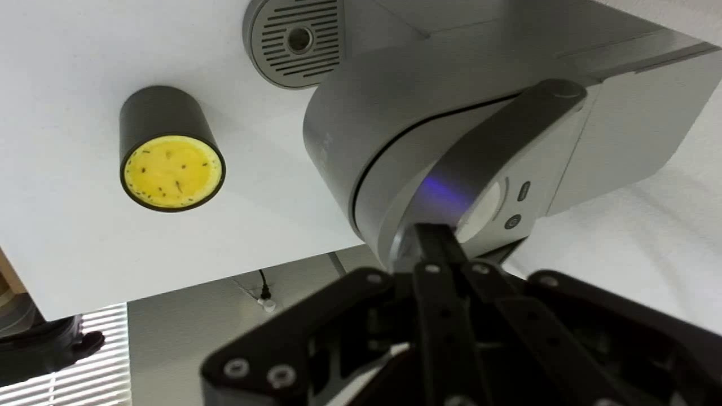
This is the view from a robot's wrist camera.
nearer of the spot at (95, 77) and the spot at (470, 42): The spot at (470, 42)
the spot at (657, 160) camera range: 33 centimeters
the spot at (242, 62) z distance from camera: 44 centimeters
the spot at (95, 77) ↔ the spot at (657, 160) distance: 50 centimeters
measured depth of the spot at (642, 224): 62 centimeters
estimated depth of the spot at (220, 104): 46 centimeters
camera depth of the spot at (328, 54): 43 centimeters
